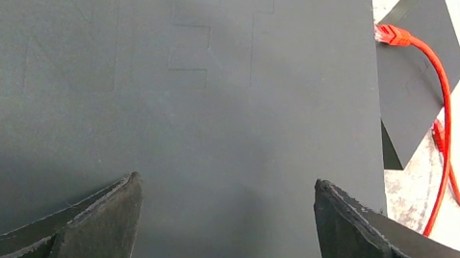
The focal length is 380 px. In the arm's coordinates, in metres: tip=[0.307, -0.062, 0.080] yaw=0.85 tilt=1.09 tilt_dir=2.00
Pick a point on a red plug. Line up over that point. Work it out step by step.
Red plug: pixel (390, 35)
Where the gripper would land: (193, 182)
Gap right in the picture ≈ 0.172 m
Gap up in the picture ≈ 0.109 m
Picture right, in the arm's axes = (cos(yaw), sin(yaw)) = (cos(0.85), sin(0.85)) = (0.660, 0.751)
Picture up, in the arm's axes = (-sin(yaw), cos(yaw)) = (-0.751, 0.660)
Move = gap right × picture right + gap up × picture up = 0.172 × (0.660, 0.751) + 0.109 × (-0.751, 0.660) = (0.032, 0.201) m
New position = tip + move = (0.307, -0.062) + (0.032, 0.201) = (0.339, 0.139) m
Length of the move = √(0.032² + 0.201²) = 0.204 m
Lined up already (within 0.02 m)? 0.204 ≥ 0.02, so no
